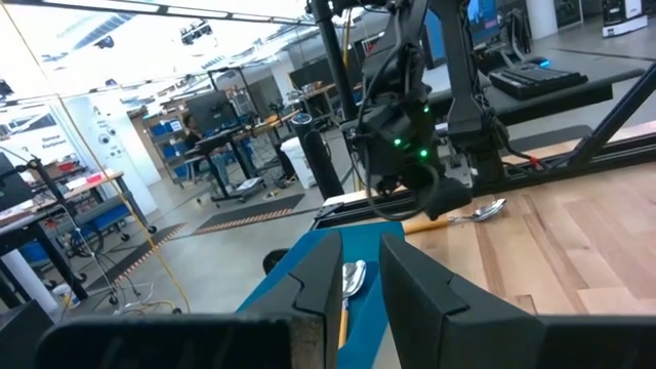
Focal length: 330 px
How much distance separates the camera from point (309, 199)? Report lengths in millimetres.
3722 mm
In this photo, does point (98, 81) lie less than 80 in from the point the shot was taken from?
no
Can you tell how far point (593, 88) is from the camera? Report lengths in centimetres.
81.9 cm
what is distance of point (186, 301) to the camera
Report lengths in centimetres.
251.9 cm
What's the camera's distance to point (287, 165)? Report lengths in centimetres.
456.2 cm
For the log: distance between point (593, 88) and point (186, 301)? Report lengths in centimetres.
269.2 cm
